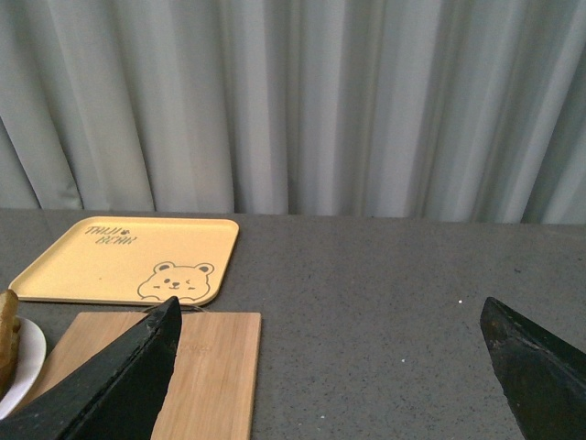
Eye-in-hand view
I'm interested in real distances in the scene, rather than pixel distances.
the point at (85,383) to the point at (346,153) straight line - 26.0 inches
distance the point at (7,342) to the point at (345,159) - 22.4 inches
depth to the point at (345,159) - 27.5 inches
the point at (311,210)–the point at (372,176) distance - 5.5 inches
